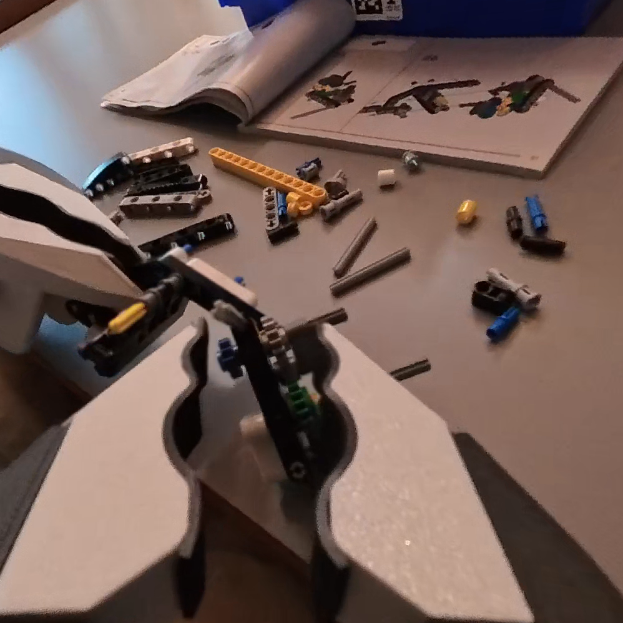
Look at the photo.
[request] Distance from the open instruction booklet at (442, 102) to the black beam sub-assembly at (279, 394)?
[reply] about 23.7 centimetres
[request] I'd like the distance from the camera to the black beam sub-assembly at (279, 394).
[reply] about 14.5 centimetres
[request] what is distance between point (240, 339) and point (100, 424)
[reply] about 7.1 centimetres
